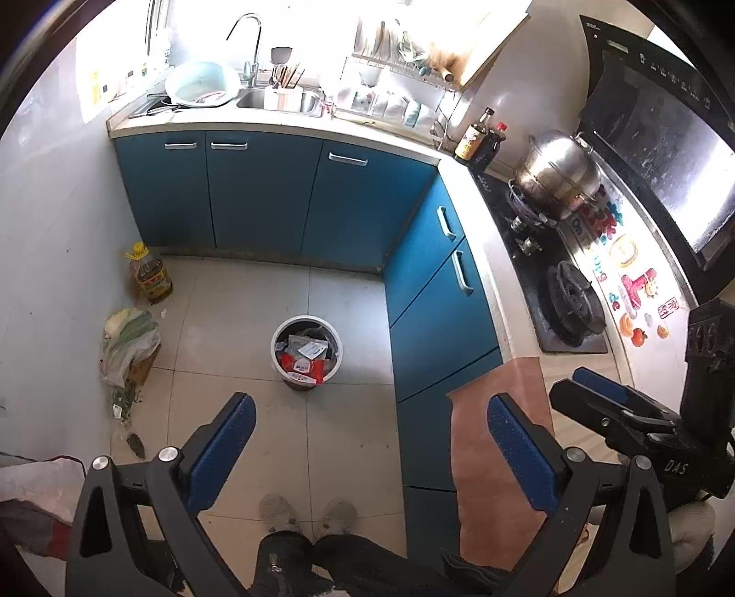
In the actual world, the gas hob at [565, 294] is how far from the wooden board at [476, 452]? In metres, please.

0.473

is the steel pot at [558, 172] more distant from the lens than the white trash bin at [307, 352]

No

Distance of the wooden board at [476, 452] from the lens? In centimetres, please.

54.5

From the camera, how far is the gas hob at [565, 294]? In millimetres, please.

627

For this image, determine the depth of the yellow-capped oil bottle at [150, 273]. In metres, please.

0.908

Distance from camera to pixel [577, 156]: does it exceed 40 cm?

Yes

